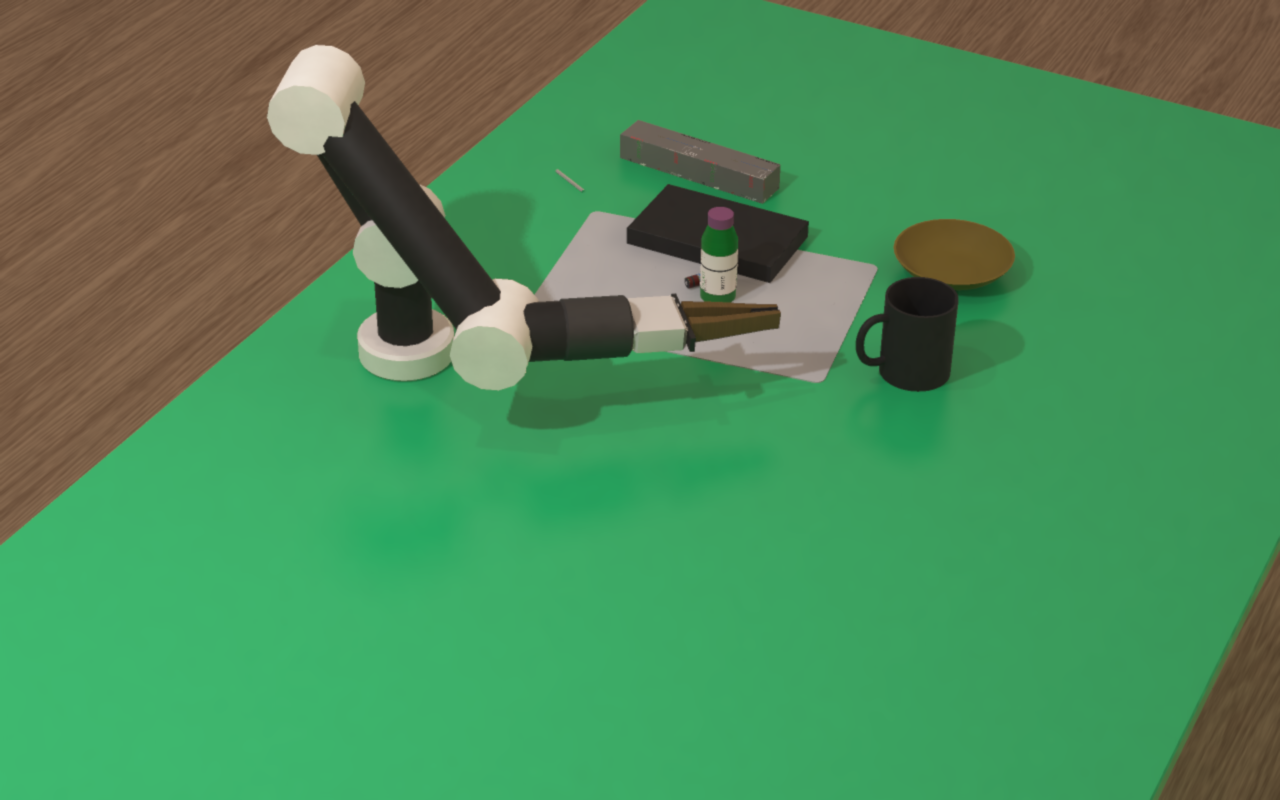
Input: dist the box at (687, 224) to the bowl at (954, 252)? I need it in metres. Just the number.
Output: 0.3
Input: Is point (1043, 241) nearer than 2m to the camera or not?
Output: no
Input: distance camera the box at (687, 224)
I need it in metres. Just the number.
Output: 2.8
